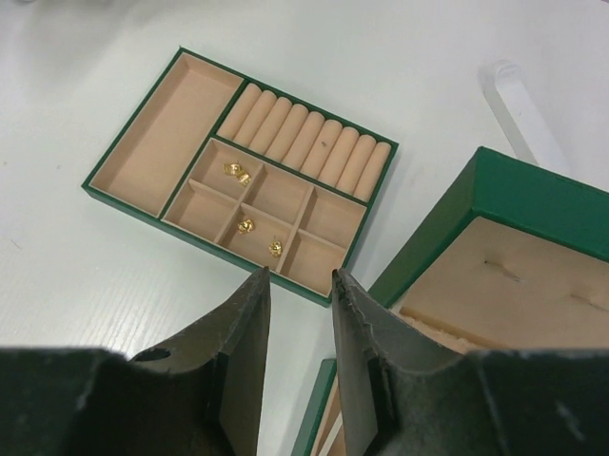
Which side, right or left, should the arm veer to deliberately nudge the green box at <569, 204>?
A) left
B) right
B
Suppose I mirror this picture across its horizontal axis. Would the green box at <569, 204> then appear on the right or left?
A) right
B) left
A
